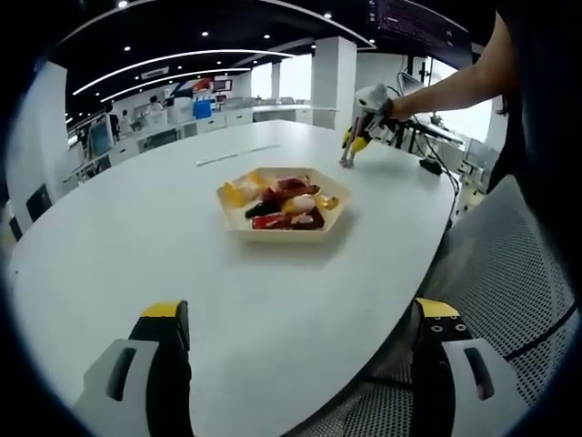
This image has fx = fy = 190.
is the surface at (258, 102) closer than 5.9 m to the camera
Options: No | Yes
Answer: Yes
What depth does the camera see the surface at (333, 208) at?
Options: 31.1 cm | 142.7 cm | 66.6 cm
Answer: 31.1 cm
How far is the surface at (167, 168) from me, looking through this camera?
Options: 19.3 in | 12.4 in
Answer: 19.3 in
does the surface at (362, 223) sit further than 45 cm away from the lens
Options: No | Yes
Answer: No
